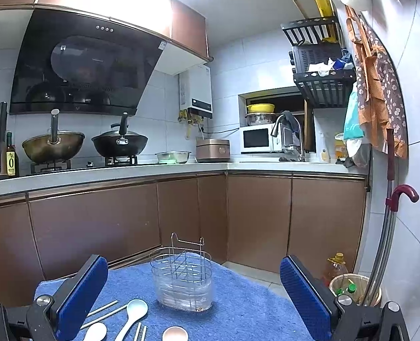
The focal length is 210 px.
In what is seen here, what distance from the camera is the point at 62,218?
55.2 centimetres

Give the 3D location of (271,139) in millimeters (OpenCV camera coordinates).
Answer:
(527, -269, 1686)

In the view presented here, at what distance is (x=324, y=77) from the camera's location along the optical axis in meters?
0.927

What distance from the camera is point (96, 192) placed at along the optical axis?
0.670m

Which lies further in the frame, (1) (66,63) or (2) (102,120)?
(2) (102,120)

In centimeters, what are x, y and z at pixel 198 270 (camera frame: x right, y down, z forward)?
(-2.2, 21.0, 39.8)

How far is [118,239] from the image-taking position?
73.0 cm

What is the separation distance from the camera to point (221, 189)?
4.391 ft

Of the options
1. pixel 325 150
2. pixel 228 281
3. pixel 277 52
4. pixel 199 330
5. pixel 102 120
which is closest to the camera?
pixel 199 330

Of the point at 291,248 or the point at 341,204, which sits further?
the point at 291,248

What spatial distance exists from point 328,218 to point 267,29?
71.09 inches

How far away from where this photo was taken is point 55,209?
1.746 ft

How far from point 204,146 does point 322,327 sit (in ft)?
5.709

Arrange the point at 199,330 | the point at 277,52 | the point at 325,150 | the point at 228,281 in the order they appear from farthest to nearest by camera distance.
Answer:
the point at 277,52 > the point at 325,150 > the point at 228,281 > the point at 199,330

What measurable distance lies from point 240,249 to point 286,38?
6.259 feet

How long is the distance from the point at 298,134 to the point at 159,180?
1.099 metres

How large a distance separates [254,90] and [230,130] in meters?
0.460

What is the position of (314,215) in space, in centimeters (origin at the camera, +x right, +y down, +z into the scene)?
(59.9, 23.6, 103.7)

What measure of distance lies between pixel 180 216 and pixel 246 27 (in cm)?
187.0

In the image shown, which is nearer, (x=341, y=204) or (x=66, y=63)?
(x=66, y=63)

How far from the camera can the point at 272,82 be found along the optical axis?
1703 mm

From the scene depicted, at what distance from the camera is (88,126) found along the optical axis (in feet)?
3.771

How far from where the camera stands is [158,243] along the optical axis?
90.2 cm
